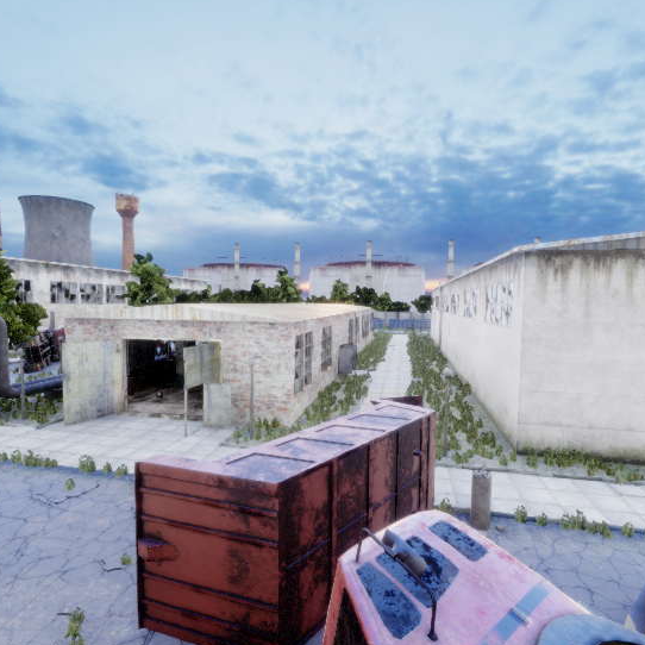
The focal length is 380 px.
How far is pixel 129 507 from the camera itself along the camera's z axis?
11.0m

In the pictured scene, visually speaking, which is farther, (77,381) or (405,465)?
(77,381)

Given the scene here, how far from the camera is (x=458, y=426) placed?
17839 mm

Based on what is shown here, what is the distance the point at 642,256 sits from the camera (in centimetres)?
1374

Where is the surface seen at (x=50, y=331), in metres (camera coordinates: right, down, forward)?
(-25.63, 0.91, 36.14)

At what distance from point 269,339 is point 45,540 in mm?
10770

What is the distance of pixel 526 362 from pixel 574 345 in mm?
1783

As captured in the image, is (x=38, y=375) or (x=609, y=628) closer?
(x=609, y=628)

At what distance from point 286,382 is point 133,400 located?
34.1ft

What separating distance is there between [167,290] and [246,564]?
31.6 m

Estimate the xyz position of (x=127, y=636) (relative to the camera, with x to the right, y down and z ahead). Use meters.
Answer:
(-3.43, 5.54, 6.69)

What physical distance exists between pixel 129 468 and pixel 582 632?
45.7ft

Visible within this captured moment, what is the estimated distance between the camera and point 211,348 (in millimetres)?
18007

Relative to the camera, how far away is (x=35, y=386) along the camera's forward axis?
824 inches

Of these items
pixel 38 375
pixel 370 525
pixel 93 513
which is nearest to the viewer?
pixel 370 525

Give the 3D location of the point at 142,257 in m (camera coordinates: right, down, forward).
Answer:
(-15.83, -5.63, 33.65)

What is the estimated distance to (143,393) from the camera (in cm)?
2409

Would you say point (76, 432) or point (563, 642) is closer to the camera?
point (563, 642)

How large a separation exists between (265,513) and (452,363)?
104 feet

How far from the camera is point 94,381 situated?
18731 millimetres

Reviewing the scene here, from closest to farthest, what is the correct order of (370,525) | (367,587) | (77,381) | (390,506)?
(367,587) → (370,525) → (390,506) → (77,381)

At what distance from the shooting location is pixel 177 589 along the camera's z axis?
6598 mm

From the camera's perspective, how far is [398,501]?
869 cm
